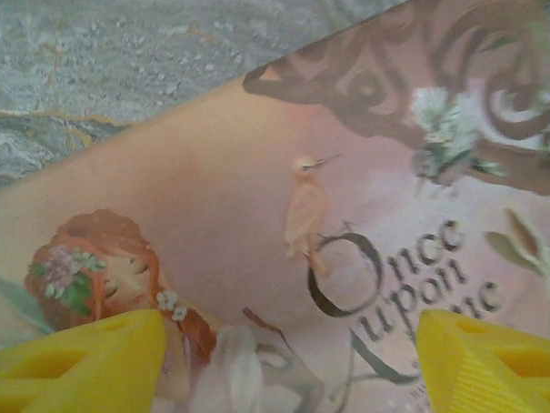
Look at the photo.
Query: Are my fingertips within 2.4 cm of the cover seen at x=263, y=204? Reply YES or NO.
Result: NO.
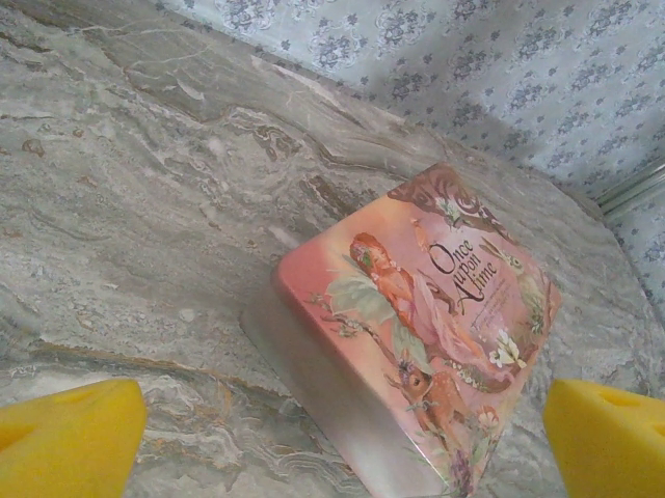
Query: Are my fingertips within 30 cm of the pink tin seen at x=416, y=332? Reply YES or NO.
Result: YES.
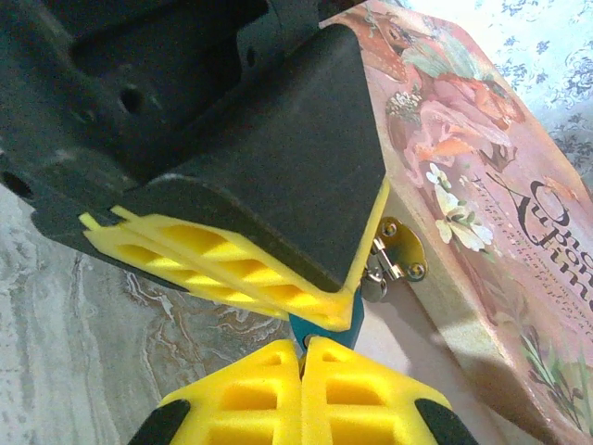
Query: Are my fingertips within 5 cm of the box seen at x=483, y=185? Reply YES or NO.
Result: NO.
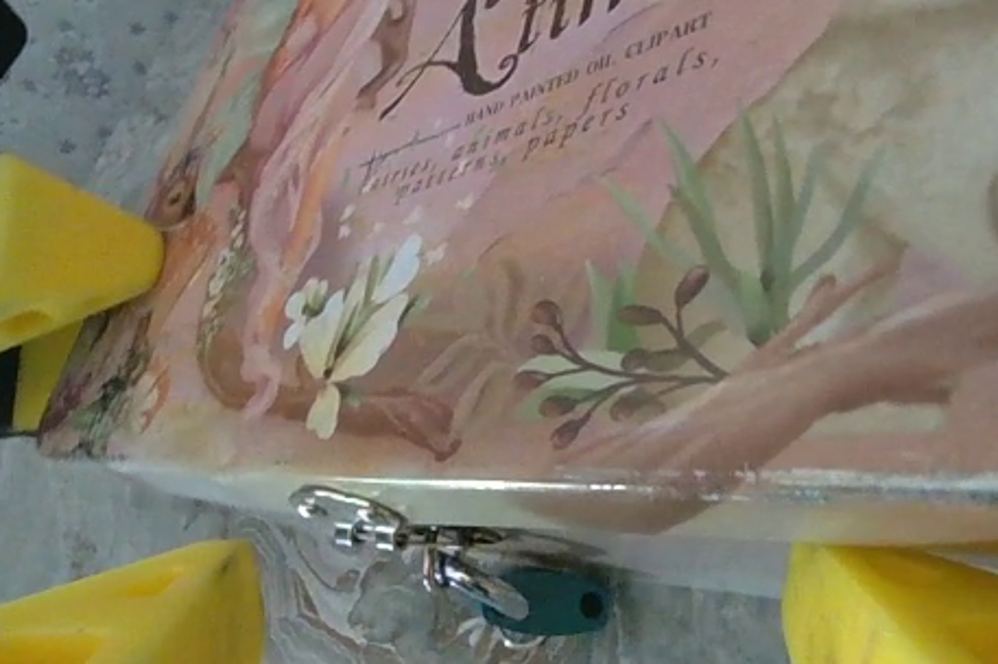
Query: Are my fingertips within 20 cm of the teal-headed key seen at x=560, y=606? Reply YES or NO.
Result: YES.
